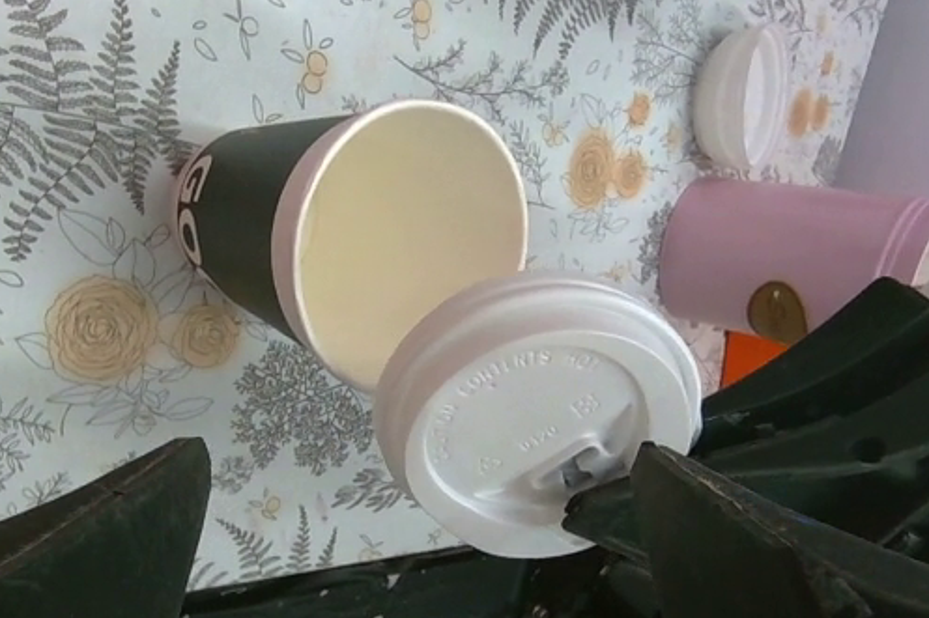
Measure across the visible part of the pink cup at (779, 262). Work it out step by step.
Physical size: about 15.3 cm
Edge pixels: (662, 250), (915, 277)
Apparent size = sqrt((915 - 662)^2 + (277 - 250)^2) = 254 px
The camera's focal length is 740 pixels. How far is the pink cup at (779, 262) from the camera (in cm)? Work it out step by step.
Distance from the camera = focal length * physical size / apparent size = 740 * 15.3 / 254 = 44.6 cm
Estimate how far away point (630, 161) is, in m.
0.455
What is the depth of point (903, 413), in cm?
19.4
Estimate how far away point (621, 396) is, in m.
0.188
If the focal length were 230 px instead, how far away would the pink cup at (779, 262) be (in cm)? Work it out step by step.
Distance from the camera = focal length * physical size / apparent size = 230 * 15.3 / 254 = 13.9 cm
